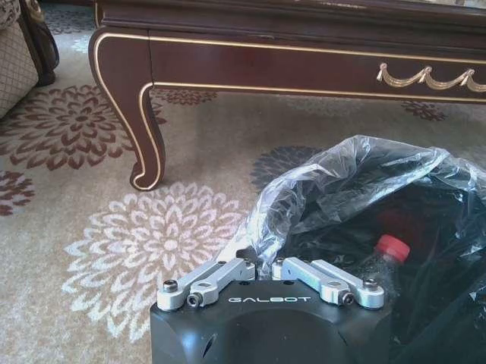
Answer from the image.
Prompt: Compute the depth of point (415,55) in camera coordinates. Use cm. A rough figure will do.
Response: 66 centimeters

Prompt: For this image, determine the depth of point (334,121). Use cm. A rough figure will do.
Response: 127 centimeters

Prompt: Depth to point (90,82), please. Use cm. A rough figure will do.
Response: 131 centimeters

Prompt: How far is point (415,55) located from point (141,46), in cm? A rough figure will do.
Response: 59 centimeters

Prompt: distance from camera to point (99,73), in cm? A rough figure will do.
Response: 62 centimeters

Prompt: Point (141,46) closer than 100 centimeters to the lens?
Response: Yes

